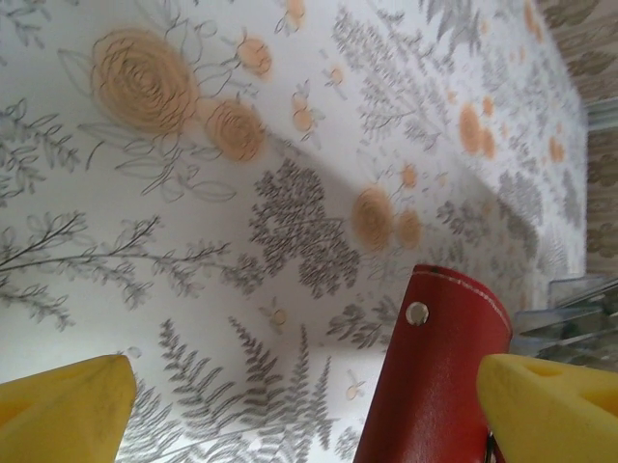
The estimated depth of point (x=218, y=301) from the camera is 16.1 centimetres.
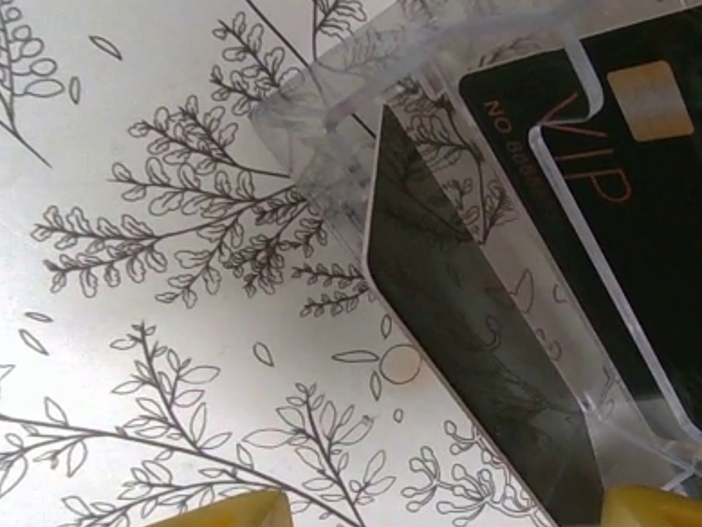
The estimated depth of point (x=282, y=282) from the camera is 13.0 centimetres.
